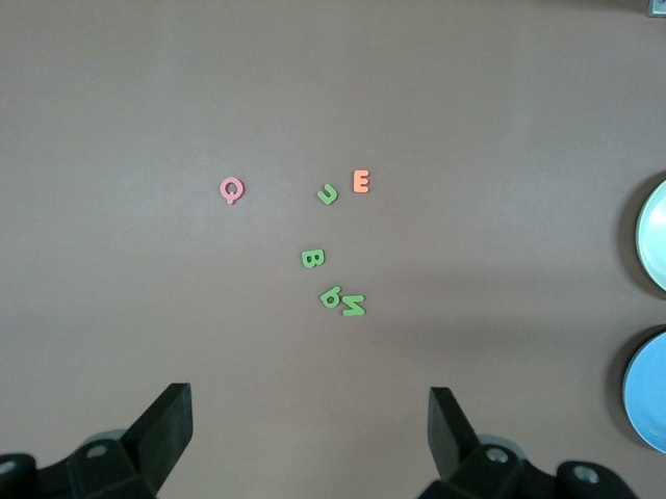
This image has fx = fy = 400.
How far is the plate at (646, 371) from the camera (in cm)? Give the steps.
Physical size ≈ 14.4 cm
Edges: (644, 344), (644, 440)
Size in pixels = 440 − 344 = 96 px
Distance = focal length × physical size / size in pixels = 400 × 14.4 / 96 = 60.0 cm
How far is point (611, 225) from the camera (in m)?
0.596
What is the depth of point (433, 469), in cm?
61.7
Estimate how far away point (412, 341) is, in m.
0.607
